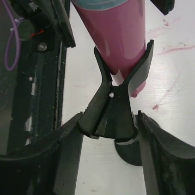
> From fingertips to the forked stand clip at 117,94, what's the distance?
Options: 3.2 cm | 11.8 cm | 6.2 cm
3.2 cm
